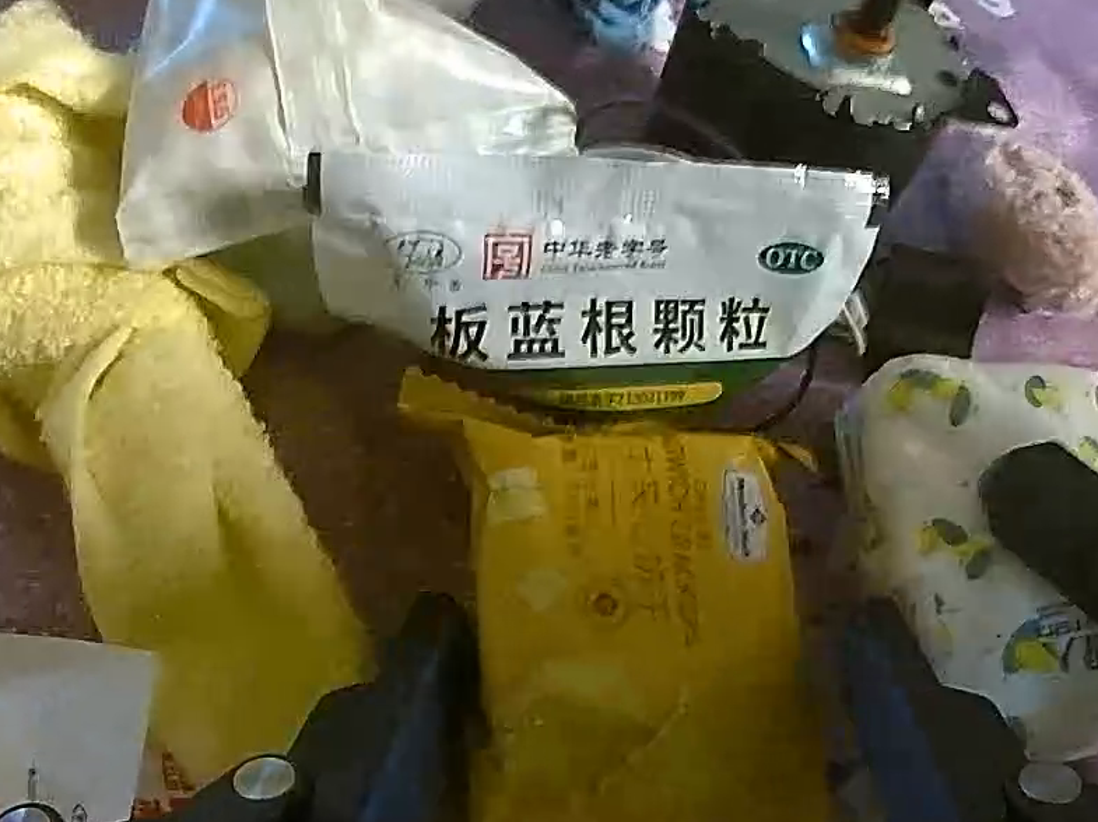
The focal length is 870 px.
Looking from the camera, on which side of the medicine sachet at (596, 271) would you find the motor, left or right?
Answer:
right
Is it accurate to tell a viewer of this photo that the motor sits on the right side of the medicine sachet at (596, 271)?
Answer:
yes
